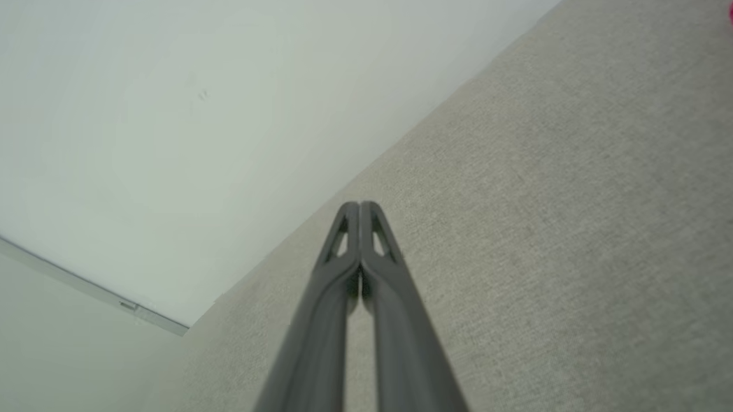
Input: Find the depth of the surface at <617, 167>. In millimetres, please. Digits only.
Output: 201
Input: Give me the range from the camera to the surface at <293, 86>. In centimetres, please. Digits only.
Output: 58.5
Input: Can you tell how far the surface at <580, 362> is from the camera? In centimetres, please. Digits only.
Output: 16.2
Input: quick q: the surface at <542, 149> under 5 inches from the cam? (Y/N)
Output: N
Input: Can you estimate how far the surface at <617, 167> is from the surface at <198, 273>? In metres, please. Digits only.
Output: 0.884
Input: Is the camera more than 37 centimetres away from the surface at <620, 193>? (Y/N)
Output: N
